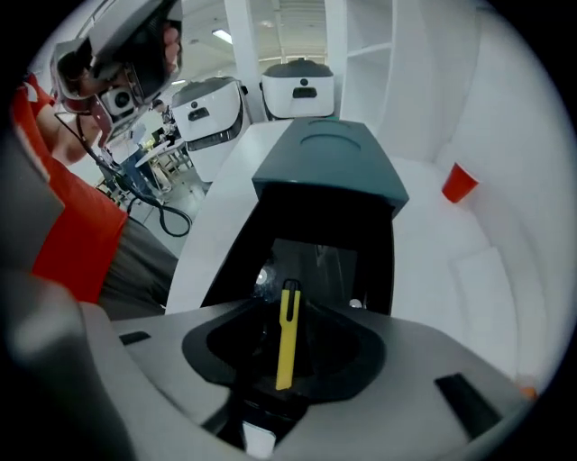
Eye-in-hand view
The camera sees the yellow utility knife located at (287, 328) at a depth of 100 mm.
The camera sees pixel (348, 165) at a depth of 139 mm.
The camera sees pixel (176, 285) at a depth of 151 mm.
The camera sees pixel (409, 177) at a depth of 238 mm.
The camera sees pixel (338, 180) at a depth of 125 mm.
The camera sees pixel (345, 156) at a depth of 150 mm.
